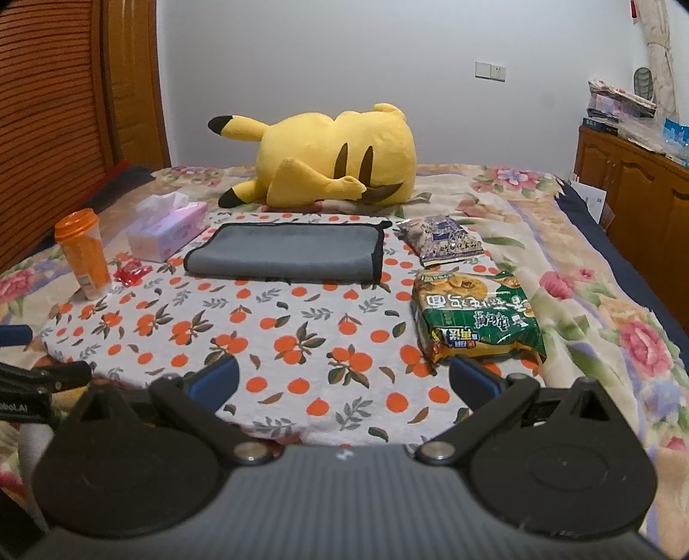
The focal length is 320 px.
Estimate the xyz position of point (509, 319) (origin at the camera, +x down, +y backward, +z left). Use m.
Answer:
(0.042, -0.320, -0.182)

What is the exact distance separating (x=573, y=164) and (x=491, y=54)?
0.814 meters

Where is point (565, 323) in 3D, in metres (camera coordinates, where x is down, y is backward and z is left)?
(0.056, -0.360, -0.301)

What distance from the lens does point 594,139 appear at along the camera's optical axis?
1206mm

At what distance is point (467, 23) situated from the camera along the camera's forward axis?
1.186m

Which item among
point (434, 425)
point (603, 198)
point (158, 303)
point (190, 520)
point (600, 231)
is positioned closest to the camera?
point (190, 520)

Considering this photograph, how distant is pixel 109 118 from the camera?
2.496ft

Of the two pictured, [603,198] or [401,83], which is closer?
[603,198]

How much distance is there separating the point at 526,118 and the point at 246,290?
1780 millimetres

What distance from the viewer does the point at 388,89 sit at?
58.48 inches

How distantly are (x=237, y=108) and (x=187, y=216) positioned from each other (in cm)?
147.5

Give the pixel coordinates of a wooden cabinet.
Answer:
(637, 189)

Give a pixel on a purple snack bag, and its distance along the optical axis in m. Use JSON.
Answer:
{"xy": [443, 241], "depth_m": 0.500}

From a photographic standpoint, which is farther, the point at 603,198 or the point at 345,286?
the point at 603,198

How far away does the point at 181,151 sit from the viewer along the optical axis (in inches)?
72.14

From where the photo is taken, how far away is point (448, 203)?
2.493ft

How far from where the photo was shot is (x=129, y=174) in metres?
0.863

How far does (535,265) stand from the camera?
1.674 ft

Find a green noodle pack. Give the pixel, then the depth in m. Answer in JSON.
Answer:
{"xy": [473, 318], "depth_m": 0.317}

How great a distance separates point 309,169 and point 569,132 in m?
1.709
